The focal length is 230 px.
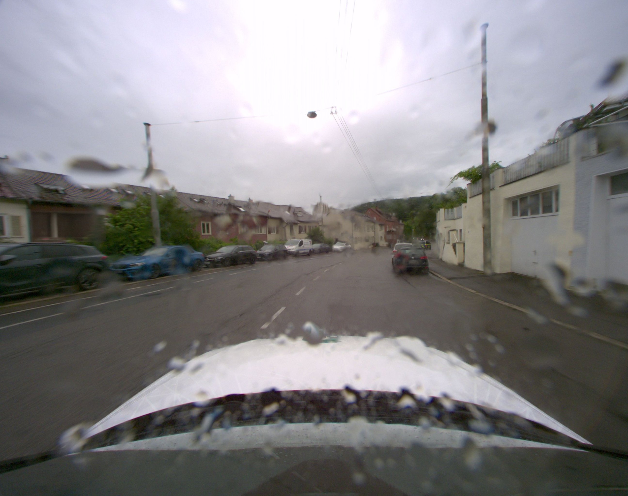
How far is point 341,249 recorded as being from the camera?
38050mm

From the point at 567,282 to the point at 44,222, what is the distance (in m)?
27.6

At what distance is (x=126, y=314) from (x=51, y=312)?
2.05 meters

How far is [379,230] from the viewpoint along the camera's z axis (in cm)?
6097

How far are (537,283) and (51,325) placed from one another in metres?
12.7

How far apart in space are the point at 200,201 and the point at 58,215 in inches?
525

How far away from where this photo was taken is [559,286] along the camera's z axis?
7001 mm

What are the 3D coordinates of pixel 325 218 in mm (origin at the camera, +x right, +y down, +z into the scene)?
(1742, -6341, 53242)

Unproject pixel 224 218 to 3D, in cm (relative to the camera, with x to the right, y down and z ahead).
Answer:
(-1156, -344, 2883)

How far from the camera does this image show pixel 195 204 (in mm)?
27094

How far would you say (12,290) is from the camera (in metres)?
6.04

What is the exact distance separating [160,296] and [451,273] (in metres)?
12.0

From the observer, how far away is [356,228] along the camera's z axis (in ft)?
171

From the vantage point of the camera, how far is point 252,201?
3818 centimetres

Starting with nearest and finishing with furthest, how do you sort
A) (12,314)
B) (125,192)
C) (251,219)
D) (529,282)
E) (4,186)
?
(12,314) → (529,282) → (4,186) → (125,192) → (251,219)

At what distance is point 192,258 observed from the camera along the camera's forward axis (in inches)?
488

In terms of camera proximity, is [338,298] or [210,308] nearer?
[210,308]

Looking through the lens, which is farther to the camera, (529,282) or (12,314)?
(529,282)

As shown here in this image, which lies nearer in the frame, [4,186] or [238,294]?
[238,294]

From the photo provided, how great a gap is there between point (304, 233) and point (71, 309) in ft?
125

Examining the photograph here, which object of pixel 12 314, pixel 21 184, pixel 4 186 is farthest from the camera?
pixel 21 184

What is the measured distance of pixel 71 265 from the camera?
24.1ft

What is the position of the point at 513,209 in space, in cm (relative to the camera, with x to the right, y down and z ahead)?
(804, -151, 971)
